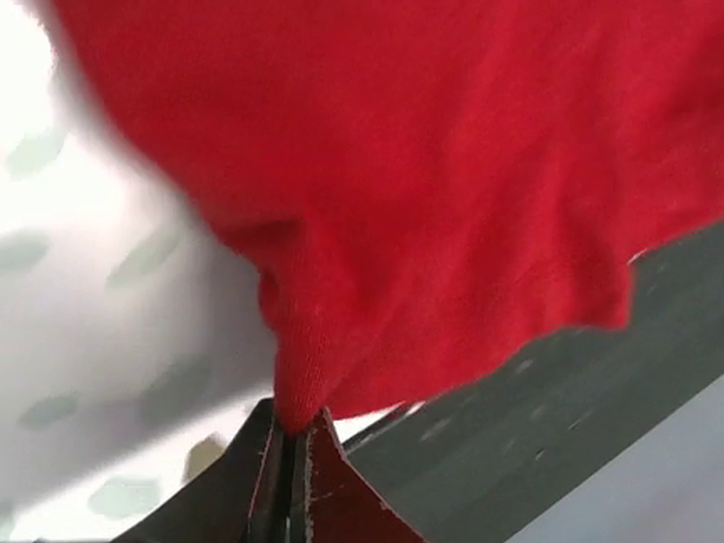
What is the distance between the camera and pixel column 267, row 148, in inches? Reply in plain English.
The camera is separated from pixel column 267, row 148 by 4.9 inches.
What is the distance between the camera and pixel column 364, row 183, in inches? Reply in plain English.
The camera is separated from pixel column 364, row 183 by 5.6 inches.
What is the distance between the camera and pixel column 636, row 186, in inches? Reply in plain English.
The camera is separated from pixel column 636, row 186 by 7.7 inches.
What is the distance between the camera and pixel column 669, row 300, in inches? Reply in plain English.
The camera is separated from pixel column 669, row 300 by 10.6 inches.
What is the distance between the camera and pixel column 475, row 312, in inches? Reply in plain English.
The camera is separated from pixel column 475, row 312 by 7.0 inches.
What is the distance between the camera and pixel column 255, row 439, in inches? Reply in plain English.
The camera is separated from pixel column 255, row 439 by 4.4 inches.
